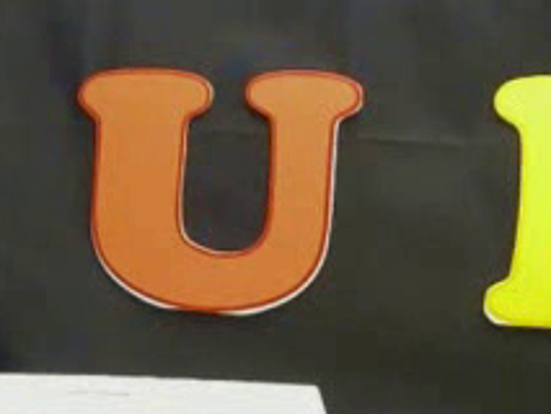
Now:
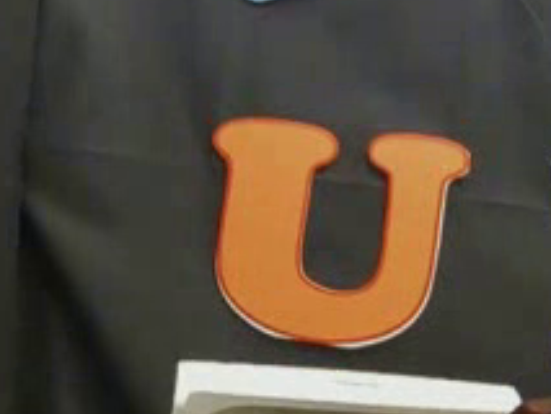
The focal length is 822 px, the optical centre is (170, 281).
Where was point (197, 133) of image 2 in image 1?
[63, 92]
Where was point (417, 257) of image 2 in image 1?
[310, 208]
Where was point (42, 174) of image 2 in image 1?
out of view
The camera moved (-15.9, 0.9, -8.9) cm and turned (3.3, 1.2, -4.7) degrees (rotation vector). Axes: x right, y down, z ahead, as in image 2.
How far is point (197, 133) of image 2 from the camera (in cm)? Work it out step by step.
In image 1: (63, 92)
Lens distortion: too large to triangulate
Depth by eye ≈ 101.4 cm
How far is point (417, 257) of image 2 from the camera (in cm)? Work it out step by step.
In image 1: (310, 208)
Lens distortion: too large to triangulate
Depth by eye ≈ 93.5 cm
